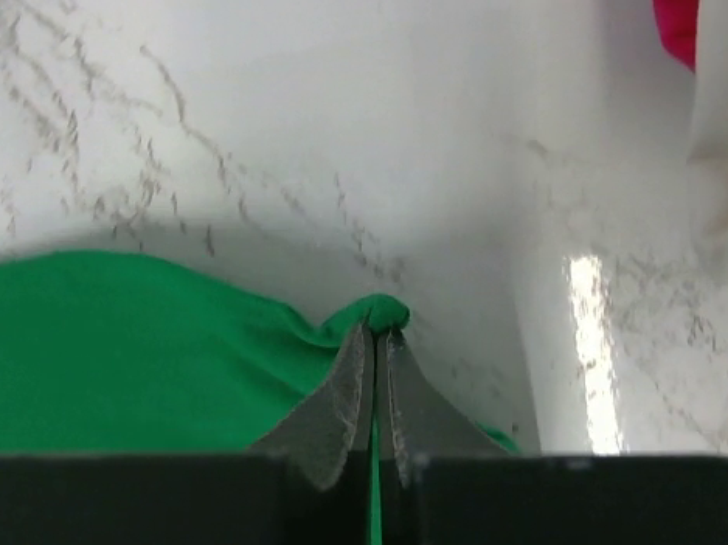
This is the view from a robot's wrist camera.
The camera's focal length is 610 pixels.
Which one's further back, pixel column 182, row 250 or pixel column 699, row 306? Pixel column 182, row 250
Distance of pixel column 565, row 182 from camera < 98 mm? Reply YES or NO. NO
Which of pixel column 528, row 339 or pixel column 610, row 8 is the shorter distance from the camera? Pixel column 610, row 8
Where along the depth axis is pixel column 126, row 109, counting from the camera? 191 mm
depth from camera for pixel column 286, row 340 193 mm
